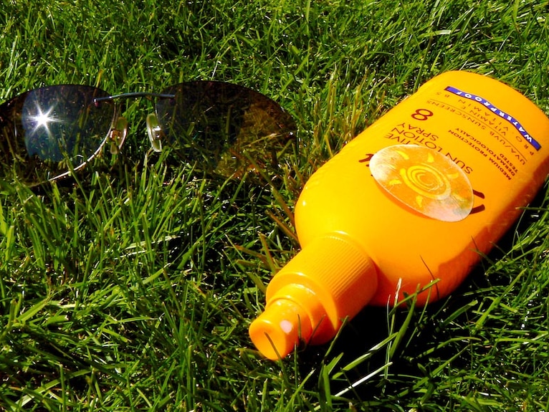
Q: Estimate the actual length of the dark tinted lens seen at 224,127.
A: Around 6.5 cm long.
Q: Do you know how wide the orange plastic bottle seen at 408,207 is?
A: About 6.8 cm across.
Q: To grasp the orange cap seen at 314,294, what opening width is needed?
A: It measures about 2.9 cm.
